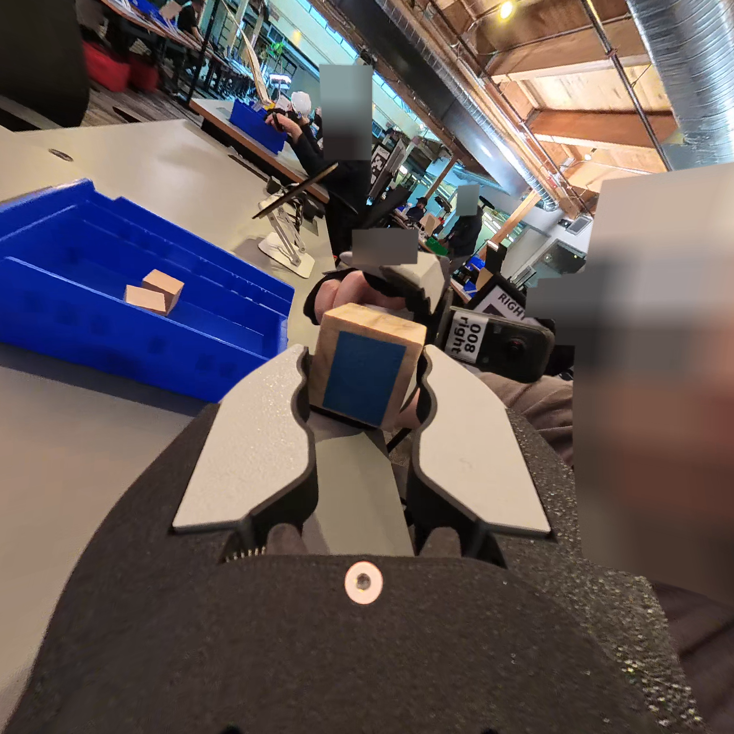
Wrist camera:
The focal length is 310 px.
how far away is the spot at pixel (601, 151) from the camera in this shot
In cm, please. 482.3 cm
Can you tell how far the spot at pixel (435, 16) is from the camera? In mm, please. 4324 mm
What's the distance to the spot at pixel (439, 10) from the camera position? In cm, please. 420.7 cm
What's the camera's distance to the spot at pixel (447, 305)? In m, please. 0.241 m
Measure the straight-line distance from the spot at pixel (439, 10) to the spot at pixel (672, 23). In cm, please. 392.0 cm
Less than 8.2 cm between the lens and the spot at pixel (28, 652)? no
